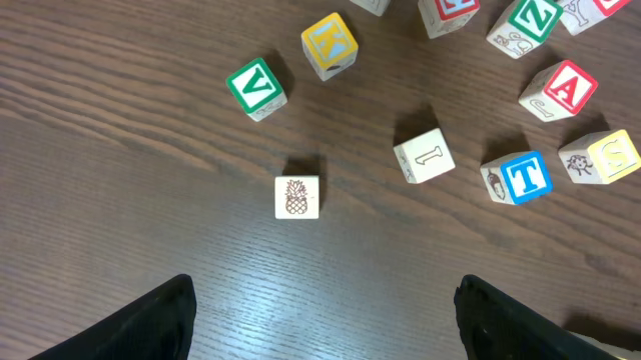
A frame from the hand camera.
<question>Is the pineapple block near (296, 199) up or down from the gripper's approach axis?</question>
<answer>In the gripper frame, pointing straight at the pineapple block near (296, 199) requires the gripper to move down.</answer>
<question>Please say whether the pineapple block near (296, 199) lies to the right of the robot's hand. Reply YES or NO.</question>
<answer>NO</answer>
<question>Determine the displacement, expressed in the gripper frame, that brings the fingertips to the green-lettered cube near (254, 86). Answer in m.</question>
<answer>The gripper should go 0.046 meters left, 0.032 meters up and 0.160 meters forward.</answer>
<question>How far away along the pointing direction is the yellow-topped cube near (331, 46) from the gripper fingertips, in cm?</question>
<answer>17.2 centimeters ahead.</answer>
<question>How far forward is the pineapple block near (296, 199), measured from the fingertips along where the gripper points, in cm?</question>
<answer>Roughly 12.6 centimeters.</answer>
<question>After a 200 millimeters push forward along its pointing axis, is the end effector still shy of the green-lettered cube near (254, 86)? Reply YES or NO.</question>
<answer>NO</answer>
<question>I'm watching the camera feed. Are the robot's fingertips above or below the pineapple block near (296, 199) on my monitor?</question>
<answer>In the photo, the robot's fingertips are below the pineapple block near (296, 199).</answer>
